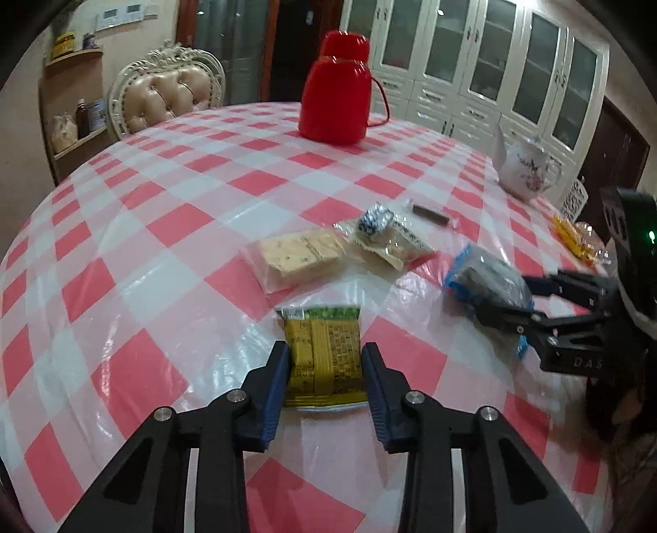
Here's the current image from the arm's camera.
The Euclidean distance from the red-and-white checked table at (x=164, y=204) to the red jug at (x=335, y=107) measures 13.0 inches.
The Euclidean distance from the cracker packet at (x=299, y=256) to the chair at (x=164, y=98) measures 43.3 inches.
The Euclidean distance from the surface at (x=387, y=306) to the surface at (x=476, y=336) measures 3.0 inches.
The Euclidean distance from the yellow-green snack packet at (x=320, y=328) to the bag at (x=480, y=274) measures 5.0 inches.
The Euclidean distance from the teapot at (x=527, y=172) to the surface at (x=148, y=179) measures 27.7 inches.
